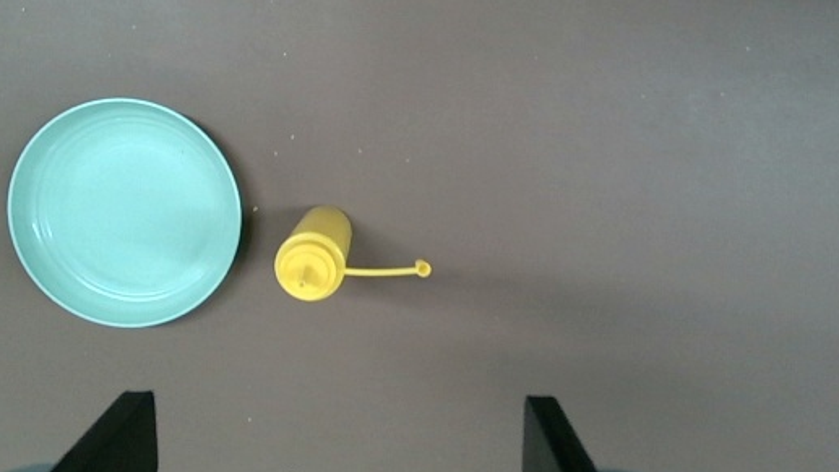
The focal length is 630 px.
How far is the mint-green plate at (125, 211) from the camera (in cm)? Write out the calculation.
Actual span: about 19.5 cm
Edges: (8, 213), (239, 213)
Span in pixels = 239 - 8 = 231 px
Depth = focal length * actual span / span in pixels = 630 * 19.5 / 231 = 53.2 cm
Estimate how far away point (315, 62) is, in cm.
54.6
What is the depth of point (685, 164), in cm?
56.3
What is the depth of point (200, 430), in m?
0.582
